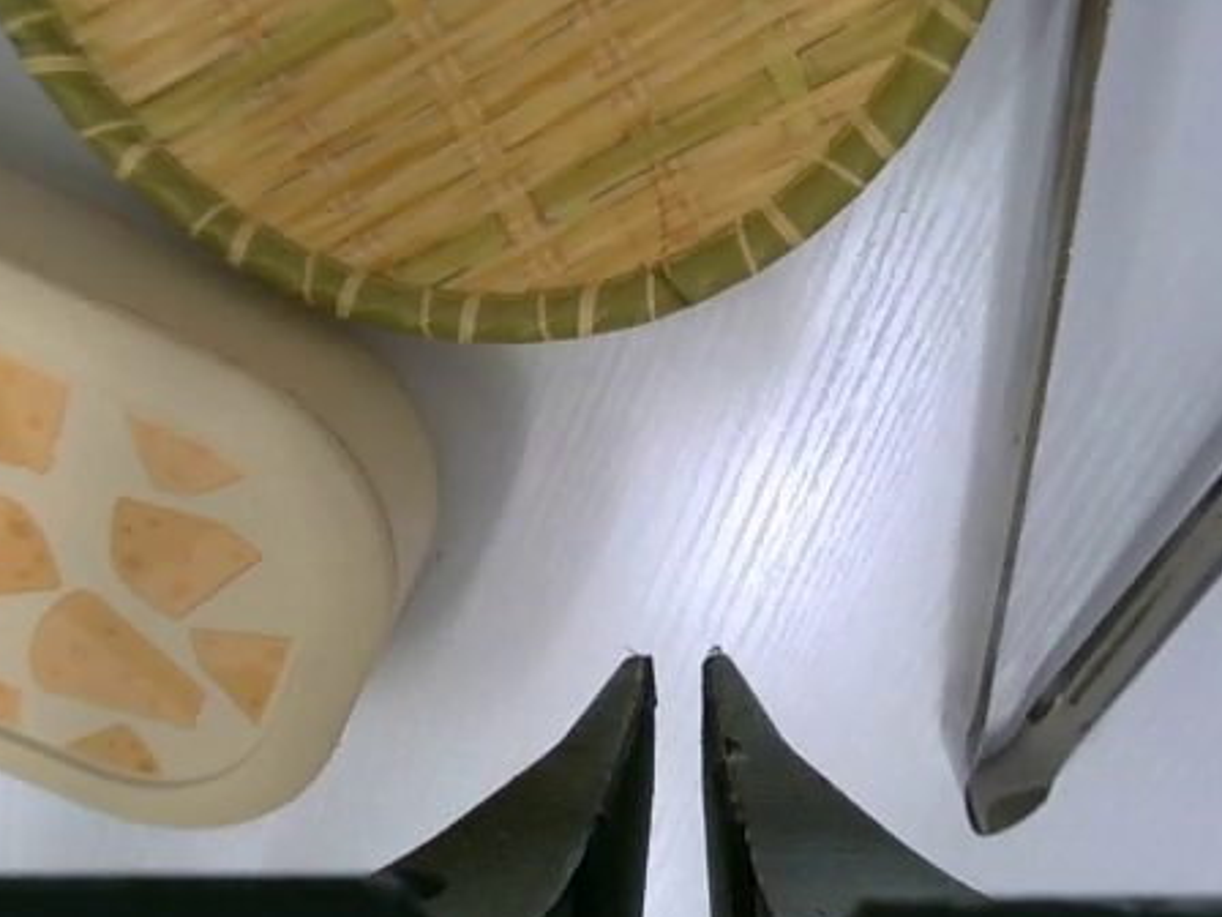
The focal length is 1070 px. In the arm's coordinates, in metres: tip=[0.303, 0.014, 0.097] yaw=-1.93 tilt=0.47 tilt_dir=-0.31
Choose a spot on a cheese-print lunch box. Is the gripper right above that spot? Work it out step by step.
Cheese-print lunch box: at (132, 498)
Where the gripper would land: (686, 462)
Error right in the picture ≈ -0.094 m
Error up in the picture ≈ 0.009 m, ignoring height (the point only appears below the landing spot because of the viewpoint)
Picture right, in the arm's axes = (cos(yaw), sin(yaw)) = (cos(-1.93), sin(-1.93)) = (-0.352, -0.936)
Picture up, in the arm's axes = (-sin(yaw), cos(yaw)) = (0.936, -0.352)
Move = error right × picture right + error up × picture up = -0.094 × (-0.352, -0.936) + 0.009 × (0.936, -0.352) = (0.042, 0.085) m
Goal = tip + move = (0.303, 0.014) + (0.042, 0.085) = (0.345, 0.099) m
Distance to move = √(0.042² + 0.085²) = 0.095 m
Lined up (within 0.02 m)? 0.095 ≥ 0.02, so no
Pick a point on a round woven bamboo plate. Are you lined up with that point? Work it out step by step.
Round woven bamboo plate: at (470, 102)
Where the gripper would land: (686, 462)
Error right in the picture ≈ -0.040 m
Error up in the picture ≈ 0.073 m
Picture right, in the arm's axes = (cos(yaw), sin(yaw)) = (cos(-1.93), sin(-1.93)) = (-0.352, -0.936)
Picture up, in the arm's axes = (-sin(yaw), cos(yaw)) = (0.936, -0.352)
Move = error right × picture right + error up × picture up = -0.040 × (-0.352, -0.936) + 0.073 × (0.936, -0.352) = (0.082, 0.012) m
Goal = tip + move = (0.303, 0.014) + (0.082, 0.012) = (0.385, 0.026) m
Distance to move = √(0.082² + 0.012²) = 0.083 m
Lined up (within 0.02 m)? 0.083 ≥ 0.02, so no
